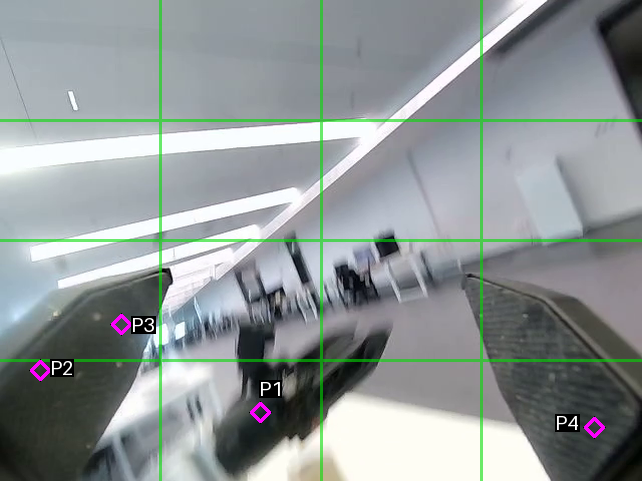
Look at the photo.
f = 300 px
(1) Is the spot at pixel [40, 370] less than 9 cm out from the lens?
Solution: yep
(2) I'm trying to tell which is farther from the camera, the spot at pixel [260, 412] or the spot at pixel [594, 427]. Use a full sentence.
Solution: Comparing how far the spot at pixel [260, 412] and the spot at pixel [594, 427] are from the camera, the farther is the spot at pixel [260, 412].
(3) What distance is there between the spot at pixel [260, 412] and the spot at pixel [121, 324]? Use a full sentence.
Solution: The 3D distance between the spot at pixel [260, 412] and the spot at pixel [121, 324] comes to 17.7 cm.
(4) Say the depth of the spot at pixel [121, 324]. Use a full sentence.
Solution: In camera coordinates, the spot at pixel [121, 324] has a depth of 7.7 cm.
